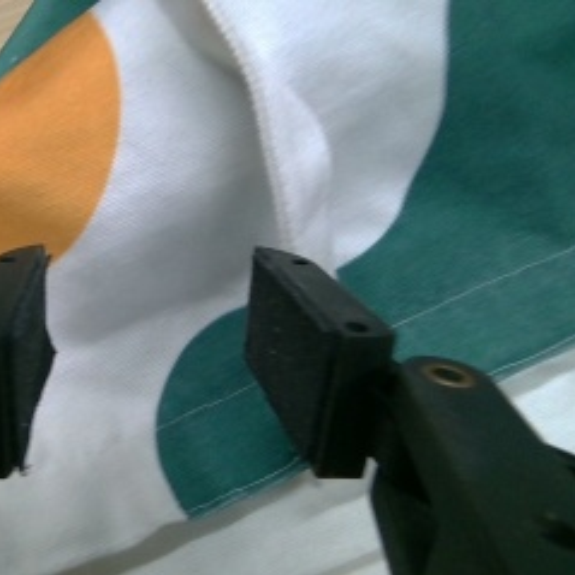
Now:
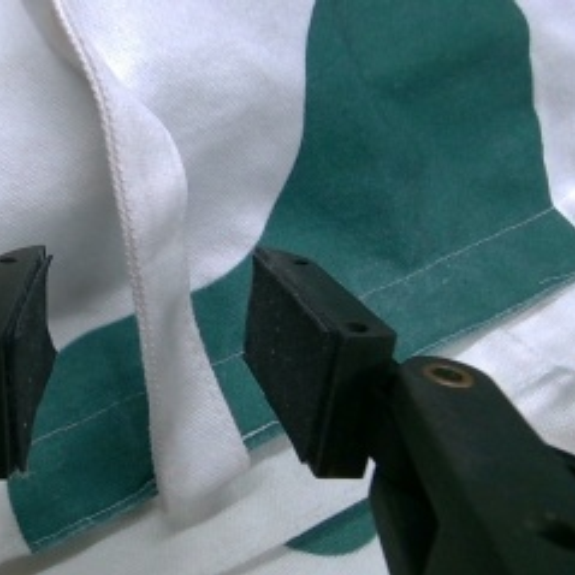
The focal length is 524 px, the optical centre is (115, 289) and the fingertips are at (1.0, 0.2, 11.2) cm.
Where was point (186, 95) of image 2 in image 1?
[321, 75]
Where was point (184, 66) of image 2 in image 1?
[320, 47]
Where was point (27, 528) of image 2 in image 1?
[182, 496]
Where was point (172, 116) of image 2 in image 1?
[309, 97]
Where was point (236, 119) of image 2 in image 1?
[373, 95]
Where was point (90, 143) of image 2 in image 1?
[230, 128]
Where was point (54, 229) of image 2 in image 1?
[195, 213]
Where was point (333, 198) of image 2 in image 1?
[477, 171]
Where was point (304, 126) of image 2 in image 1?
[444, 97]
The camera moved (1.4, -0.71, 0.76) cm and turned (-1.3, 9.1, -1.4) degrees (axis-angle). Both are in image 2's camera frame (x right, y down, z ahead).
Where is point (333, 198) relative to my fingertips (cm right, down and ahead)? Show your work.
Match in image 1: (477, 171)
Lens distortion: small, but the point shifts too little to triangulate reliably
Depth by eye ≈ 16.7 cm
Right of the camera = (x − centre x) × depth / focal length = (333 − 115) × 16.7 / 524 = 6.9 cm
Down from the camera = (y − centre y) × depth / focal length = (198 − 289) × 16.7 / 524 = -2.9 cm
From the fingertips = (right, down, depth) − fingertips = (6.9, -2.9, 16.7) − (1.0, 0.2, 11.2) = (5.9, -3.1, 5.5) cm
Would closing now pinch that exact spot? no
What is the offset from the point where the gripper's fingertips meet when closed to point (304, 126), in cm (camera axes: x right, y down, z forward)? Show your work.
Match in image 1: (444, 97)
Lens distortion: small, but the point shifts too little to triangulate reliably
Depth by eye ≈ 15.8 cm
Right of the camera = (x − centre x) × depth / focal length = (304 − 115) × 15.8 / 524 = 5.7 cm
Down from the camera = (y − centre y) × depth / focal length = (126 − 289) × 15.8 / 524 = -4.9 cm
From the fingertips = (right, down, depth) − fingertips = (5.7, -4.9, 15.8) − (1.0, 0.2, 11.2) = (4.7, -5.1, 4.6) cm
Would closing now pinch that exact spot? no
